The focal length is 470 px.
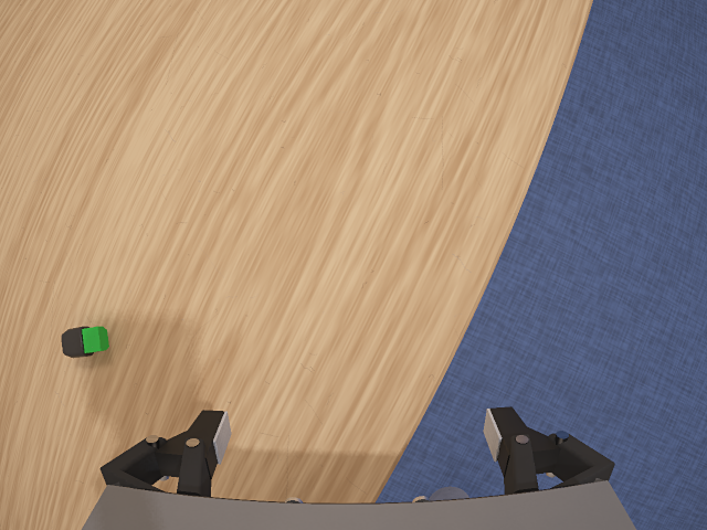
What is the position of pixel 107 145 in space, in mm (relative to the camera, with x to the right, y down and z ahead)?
(-149, -73, 250)

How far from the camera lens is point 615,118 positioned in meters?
0.875

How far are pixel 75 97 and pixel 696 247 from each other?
108.0 centimetres

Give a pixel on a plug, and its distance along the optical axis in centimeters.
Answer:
(84,341), 22.6 centimeters

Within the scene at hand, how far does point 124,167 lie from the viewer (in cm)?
24.5

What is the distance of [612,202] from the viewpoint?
859 mm

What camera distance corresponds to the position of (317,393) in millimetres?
213

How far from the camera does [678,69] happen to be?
2.819 ft

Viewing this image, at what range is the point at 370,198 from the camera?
0.219 meters

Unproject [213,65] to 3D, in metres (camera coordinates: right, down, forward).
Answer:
(-0.080, -0.115, 0.244)

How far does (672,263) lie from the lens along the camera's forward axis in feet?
2.698

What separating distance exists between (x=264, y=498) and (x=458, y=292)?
139 mm

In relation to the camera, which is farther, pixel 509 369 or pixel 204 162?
pixel 509 369

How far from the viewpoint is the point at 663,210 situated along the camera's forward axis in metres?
0.837

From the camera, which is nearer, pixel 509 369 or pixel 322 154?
pixel 322 154

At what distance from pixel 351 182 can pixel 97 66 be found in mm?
198

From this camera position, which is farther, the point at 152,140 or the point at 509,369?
the point at 509,369

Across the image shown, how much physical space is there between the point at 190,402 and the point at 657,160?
3.345 feet
